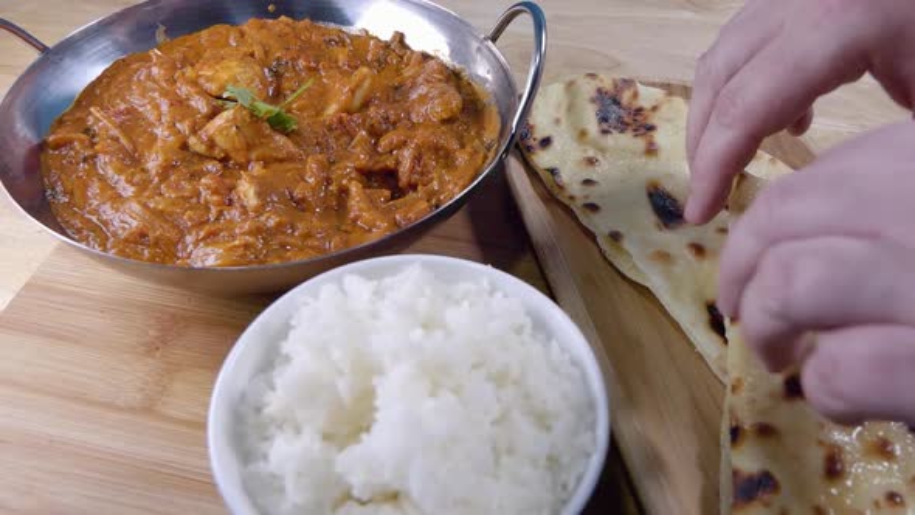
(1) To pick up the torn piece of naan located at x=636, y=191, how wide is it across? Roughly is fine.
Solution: Around 78 millimetres.
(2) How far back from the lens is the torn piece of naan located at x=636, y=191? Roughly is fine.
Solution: Around 402 millimetres.
